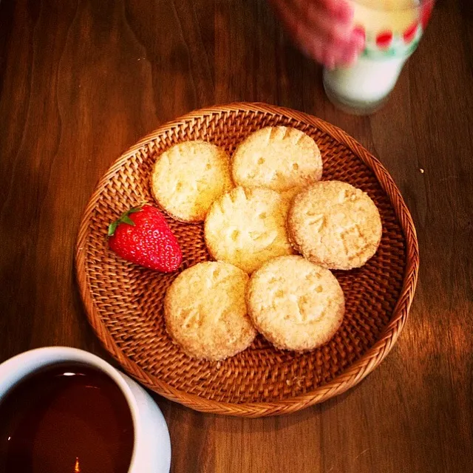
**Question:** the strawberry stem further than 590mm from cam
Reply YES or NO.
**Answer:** NO.

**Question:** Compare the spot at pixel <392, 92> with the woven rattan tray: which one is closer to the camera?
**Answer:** The woven rattan tray.

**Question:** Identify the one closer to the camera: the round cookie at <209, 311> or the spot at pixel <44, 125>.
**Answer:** The round cookie at <209, 311>.

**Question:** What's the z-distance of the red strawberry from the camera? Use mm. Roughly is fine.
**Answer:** 429mm.

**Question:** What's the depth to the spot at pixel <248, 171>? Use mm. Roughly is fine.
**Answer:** 451mm.

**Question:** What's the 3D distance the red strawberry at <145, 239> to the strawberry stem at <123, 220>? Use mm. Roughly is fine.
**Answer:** 17mm.

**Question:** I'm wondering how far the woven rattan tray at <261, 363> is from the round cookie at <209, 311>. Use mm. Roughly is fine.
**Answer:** 44mm.

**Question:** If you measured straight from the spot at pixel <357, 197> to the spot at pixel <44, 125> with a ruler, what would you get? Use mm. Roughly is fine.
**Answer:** 227mm.

